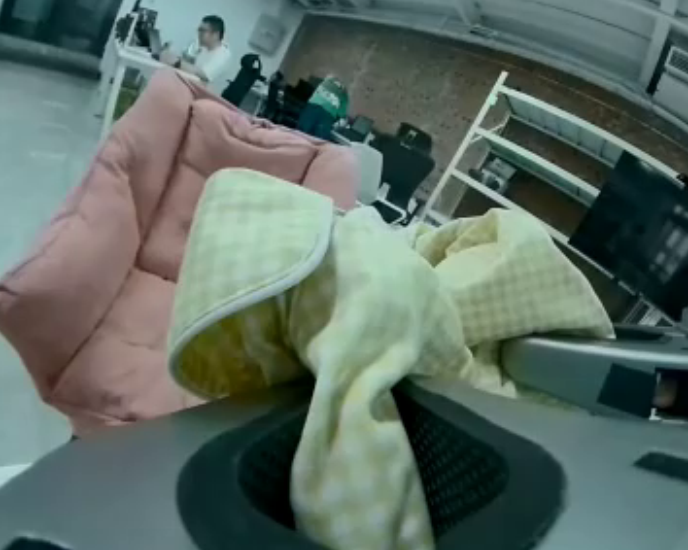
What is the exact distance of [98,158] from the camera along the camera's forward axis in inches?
18.74

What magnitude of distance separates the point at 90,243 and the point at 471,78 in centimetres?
358.5

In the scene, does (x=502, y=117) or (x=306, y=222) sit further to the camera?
(x=502, y=117)

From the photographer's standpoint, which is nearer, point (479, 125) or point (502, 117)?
point (479, 125)

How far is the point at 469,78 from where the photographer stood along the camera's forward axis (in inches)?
104.42

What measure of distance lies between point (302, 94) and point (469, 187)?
7.305ft

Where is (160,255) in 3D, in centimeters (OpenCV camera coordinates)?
(-44.1, -3.7, 64.9)

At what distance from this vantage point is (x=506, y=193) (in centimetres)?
246.9

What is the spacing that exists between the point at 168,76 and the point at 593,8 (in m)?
3.085

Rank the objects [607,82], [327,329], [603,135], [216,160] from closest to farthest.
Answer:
[327,329] → [216,160] → [603,135] → [607,82]

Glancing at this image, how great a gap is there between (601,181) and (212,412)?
10.248ft

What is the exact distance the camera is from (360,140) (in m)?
3.323

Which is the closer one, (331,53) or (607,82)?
(607,82)

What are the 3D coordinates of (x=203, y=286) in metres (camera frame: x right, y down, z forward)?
(-0.049, 0.005, 0.098)

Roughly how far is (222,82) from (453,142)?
2.404m

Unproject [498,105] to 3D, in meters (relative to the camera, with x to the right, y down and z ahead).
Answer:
(1.502, -1.617, 2.326)

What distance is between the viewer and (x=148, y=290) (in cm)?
60.1

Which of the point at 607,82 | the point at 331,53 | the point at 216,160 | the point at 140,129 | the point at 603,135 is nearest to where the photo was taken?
the point at 140,129

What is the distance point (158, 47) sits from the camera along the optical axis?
5.585 ft

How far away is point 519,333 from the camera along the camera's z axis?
12.4 cm

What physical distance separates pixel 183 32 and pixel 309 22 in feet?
7.517

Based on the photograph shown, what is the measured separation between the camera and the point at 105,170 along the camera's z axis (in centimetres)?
48.5

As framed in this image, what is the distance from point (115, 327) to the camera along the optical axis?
0.471 metres
